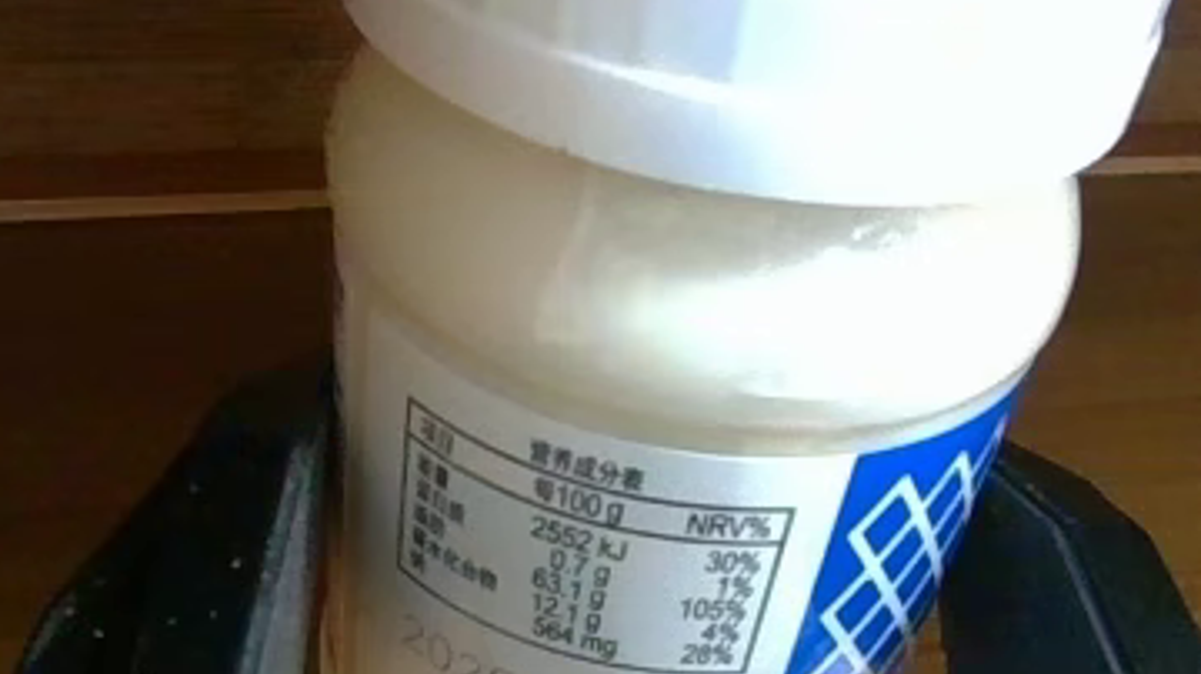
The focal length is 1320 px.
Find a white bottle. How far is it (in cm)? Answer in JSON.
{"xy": [762, 25], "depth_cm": 6.4}
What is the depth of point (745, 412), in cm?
7.7
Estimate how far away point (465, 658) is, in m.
0.095
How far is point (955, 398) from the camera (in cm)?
8.1
